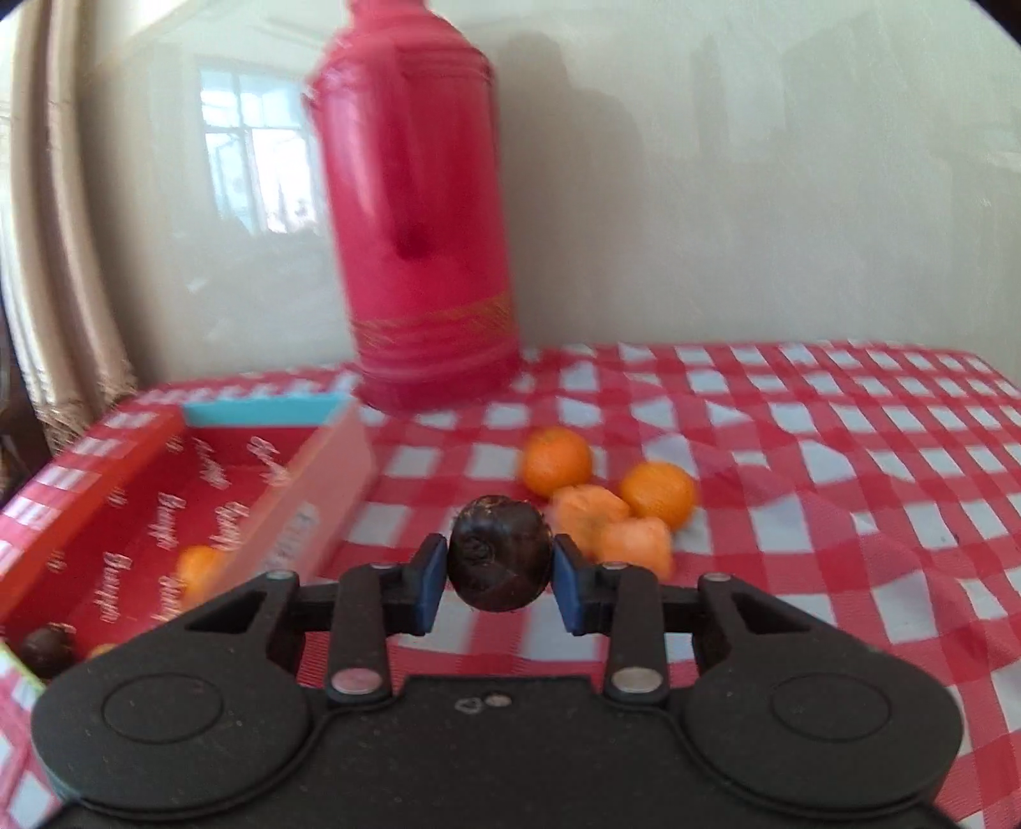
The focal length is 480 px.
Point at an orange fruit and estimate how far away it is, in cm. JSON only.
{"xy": [554, 456], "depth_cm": 25.0}
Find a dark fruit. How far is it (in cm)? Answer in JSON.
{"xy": [501, 542], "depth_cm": 11.8}
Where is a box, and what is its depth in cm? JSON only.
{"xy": [256, 479], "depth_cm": 31.2}
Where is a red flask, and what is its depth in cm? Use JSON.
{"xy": [402, 110], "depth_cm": 24.3}
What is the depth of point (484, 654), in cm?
18.0
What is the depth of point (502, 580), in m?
0.118
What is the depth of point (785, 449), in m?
0.265
